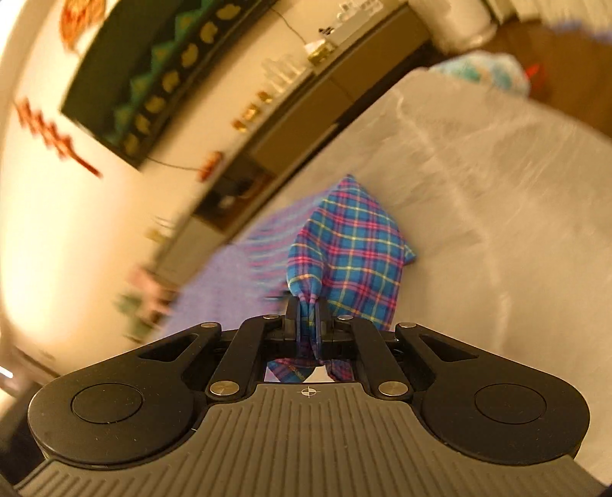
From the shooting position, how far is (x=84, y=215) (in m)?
1.751

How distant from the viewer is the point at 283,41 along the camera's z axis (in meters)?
1.323

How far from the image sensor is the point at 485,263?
19.5 centimetres

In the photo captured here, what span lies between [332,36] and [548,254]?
161.9cm

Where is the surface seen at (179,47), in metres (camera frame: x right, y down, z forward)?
(-0.736, -1.137, 1.157)

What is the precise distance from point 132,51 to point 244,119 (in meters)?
0.856

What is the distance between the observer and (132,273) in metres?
2.170

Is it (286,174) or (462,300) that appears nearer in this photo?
(462,300)

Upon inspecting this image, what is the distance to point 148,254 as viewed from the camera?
2.078 m

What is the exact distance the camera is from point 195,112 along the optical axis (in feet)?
4.939

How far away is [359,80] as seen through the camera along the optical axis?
1.239 metres

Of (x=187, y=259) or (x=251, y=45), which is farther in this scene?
(x=187, y=259)

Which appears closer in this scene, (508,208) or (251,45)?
(508,208)

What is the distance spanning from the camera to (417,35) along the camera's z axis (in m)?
1.090

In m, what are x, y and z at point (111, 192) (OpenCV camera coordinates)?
(-1.473, -0.439, 1.699)

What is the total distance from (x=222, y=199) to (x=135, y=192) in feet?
2.301

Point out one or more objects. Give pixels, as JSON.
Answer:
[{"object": "sleeve", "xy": [352, 249]}]

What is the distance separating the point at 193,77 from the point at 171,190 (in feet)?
2.665
